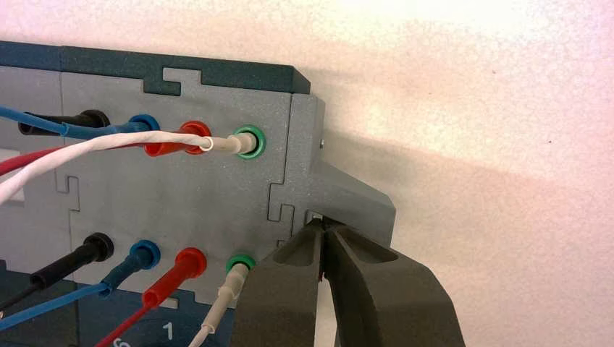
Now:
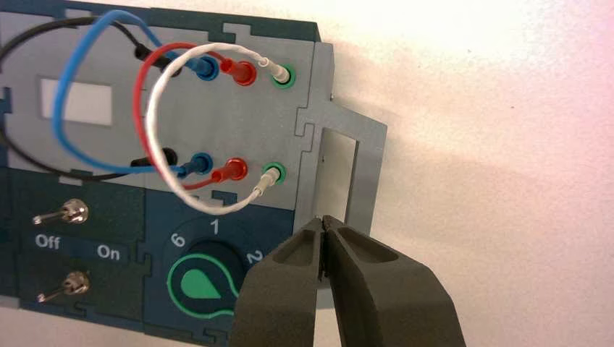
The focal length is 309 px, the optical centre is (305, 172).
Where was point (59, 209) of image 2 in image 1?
out of view
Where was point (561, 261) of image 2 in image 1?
out of view
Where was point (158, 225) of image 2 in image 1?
[95, 328]
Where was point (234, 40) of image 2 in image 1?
[178, 92]
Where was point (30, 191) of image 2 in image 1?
out of view
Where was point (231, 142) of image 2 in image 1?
[183, 228]
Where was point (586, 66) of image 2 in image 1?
out of view
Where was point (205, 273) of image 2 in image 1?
out of view
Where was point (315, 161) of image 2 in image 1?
hidden
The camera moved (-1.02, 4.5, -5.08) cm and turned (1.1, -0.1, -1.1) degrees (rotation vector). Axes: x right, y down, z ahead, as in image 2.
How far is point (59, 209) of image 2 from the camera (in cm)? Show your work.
Same point in image 1: out of view, so can't triangulate
Estimated depth ~ 20.7 cm
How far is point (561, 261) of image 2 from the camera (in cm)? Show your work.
Same point in image 1: out of view, so can't triangulate
Estimated depth ~ 24.5 cm
